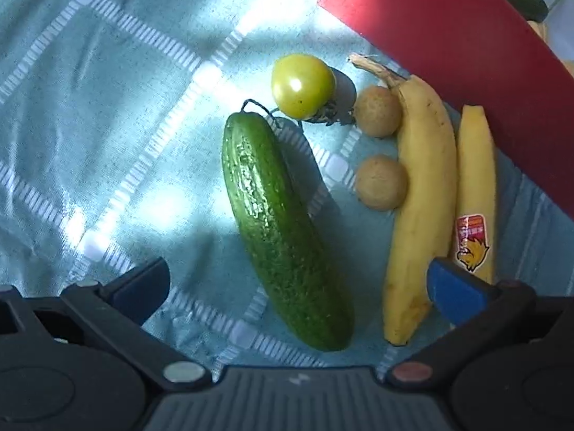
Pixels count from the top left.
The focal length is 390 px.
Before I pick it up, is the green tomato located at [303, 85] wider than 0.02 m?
Yes.
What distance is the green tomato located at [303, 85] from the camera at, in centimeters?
Around 19.1 cm.
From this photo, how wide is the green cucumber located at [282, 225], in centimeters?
Around 3.3 cm.
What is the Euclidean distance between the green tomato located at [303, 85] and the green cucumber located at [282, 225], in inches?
Around 2.7 in.
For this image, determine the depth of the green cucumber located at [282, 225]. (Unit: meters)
Around 0.171 m.
